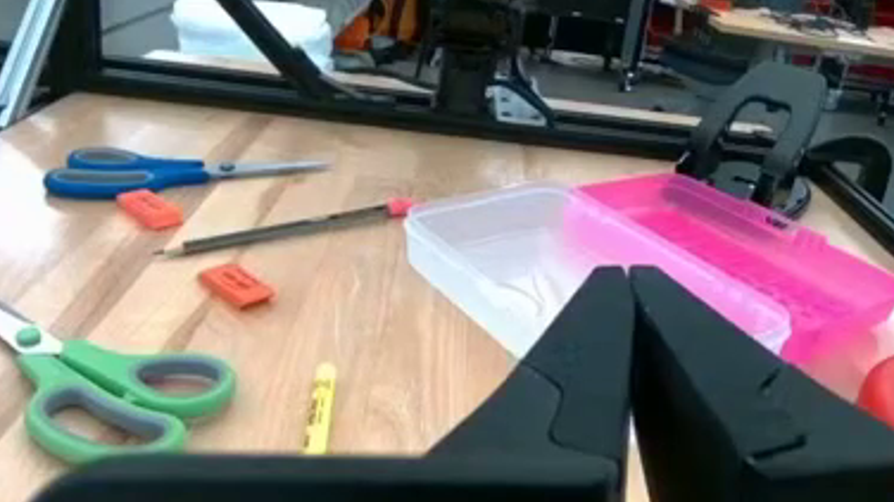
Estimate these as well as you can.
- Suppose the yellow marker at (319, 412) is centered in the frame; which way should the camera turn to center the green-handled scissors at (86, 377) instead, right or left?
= left
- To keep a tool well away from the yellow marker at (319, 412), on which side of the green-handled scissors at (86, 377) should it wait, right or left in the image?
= left
